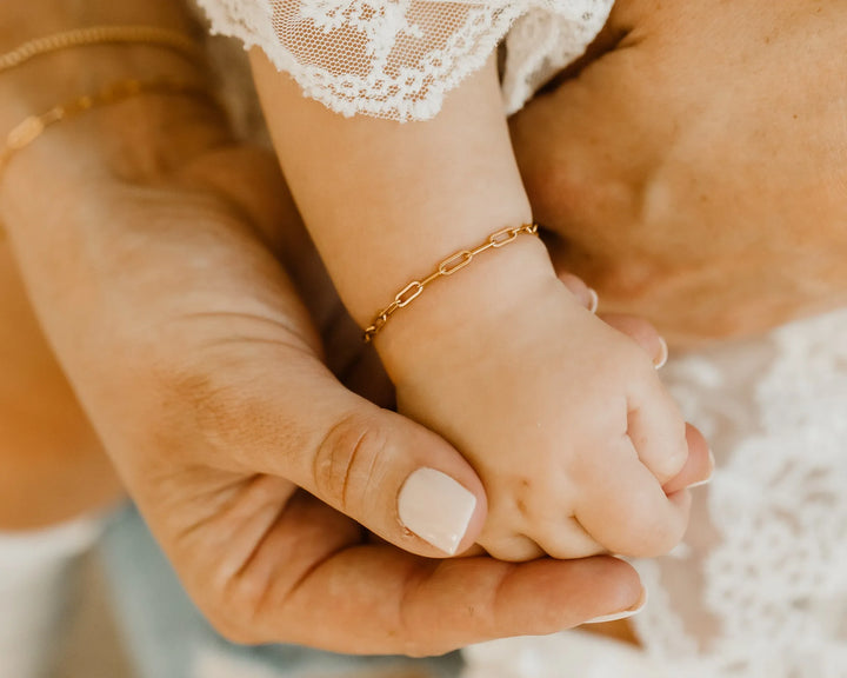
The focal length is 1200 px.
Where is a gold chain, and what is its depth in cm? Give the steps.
Location: (444, 272)
Endpoints: (365, 330), (537, 224)
Size in pixels = √((537 - 365)² + (330 - 224)²) = 202 px
True size ≈ 3.9 cm
Depth = focal length × true size / size in pixels = 1200 × 3.9 / 202 = 23.2 cm
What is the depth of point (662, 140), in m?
0.247
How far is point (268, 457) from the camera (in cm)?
23.6
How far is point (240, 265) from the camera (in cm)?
26.5
